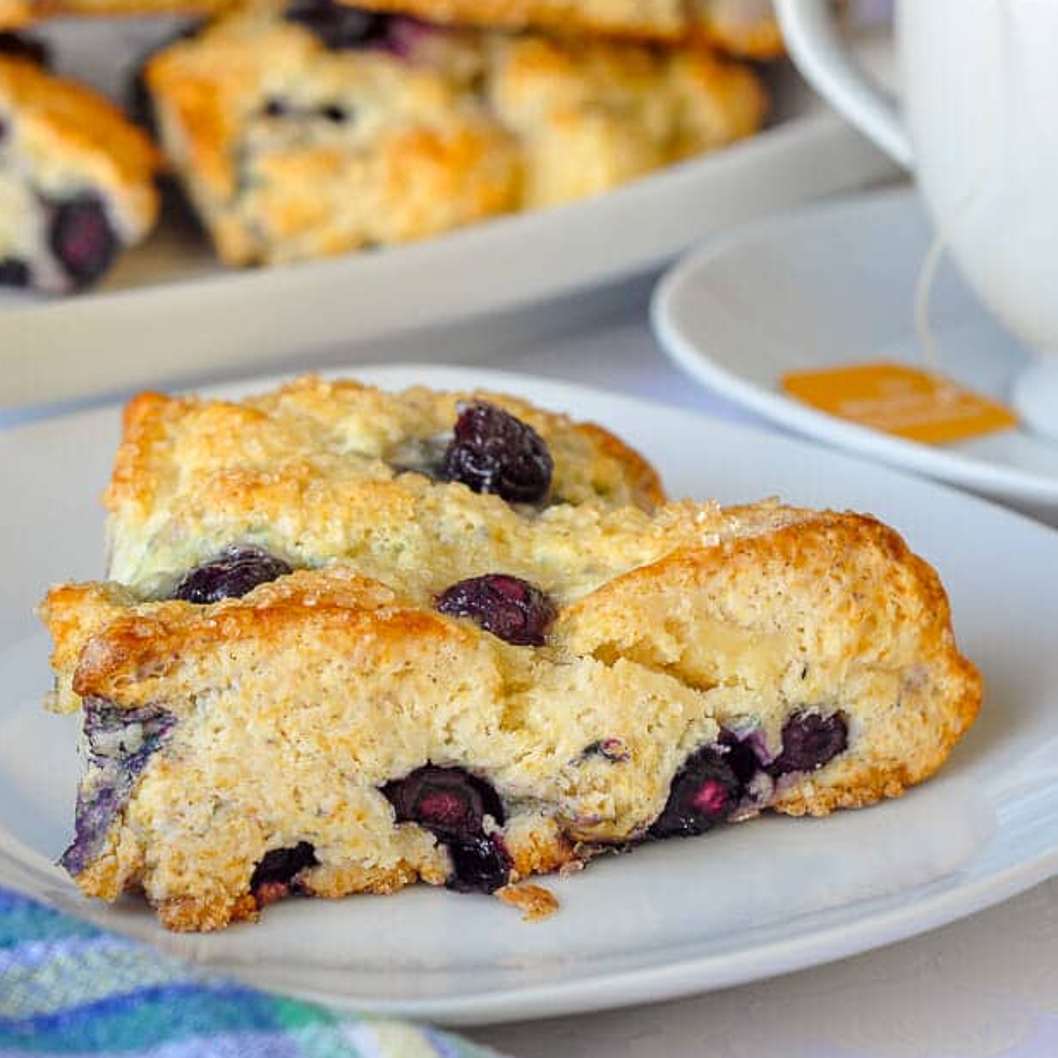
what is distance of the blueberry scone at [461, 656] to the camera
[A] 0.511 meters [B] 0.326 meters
[B] 0.326 meters

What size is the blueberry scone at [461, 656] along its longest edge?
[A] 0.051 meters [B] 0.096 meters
[B] 0.096 meters

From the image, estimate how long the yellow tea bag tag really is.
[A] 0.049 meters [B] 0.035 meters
[B] 0.035 meters

